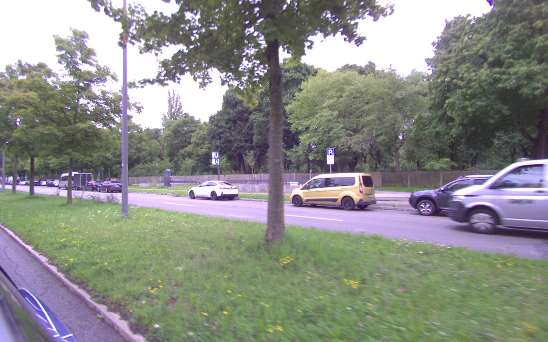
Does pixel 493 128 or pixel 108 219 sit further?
pixel 493 128

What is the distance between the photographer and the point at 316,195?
1502 centimetres

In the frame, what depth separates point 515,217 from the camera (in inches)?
284

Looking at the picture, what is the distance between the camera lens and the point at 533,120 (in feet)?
51.6

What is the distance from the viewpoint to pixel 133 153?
1902 inches

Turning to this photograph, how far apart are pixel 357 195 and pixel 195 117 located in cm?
6133

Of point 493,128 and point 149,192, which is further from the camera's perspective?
point 149,192

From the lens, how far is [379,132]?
82.6 ft

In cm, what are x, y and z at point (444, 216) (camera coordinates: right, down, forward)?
(697, 180, 1133)

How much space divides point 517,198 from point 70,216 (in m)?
12.8

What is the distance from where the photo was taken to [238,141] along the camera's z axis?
5212cm

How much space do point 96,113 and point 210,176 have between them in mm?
42015

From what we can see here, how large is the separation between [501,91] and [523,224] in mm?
10081

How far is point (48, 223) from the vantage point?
7.92m

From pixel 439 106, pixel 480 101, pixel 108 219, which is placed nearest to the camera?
pixel 108 219

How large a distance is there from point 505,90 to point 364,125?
16922mm

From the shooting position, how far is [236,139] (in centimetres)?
5219

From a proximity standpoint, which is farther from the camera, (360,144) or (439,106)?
(360,144)

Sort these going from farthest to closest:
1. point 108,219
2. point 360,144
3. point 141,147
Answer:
point 141,147
point 360,144
point 108,219

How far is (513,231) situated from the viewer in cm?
706

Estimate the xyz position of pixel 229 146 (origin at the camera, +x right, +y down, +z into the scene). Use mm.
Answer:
(-7375, -4305, 52475)

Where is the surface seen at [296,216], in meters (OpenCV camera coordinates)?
(1.07, 1.76, 11.13)

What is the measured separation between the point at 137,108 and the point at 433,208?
45.1ft
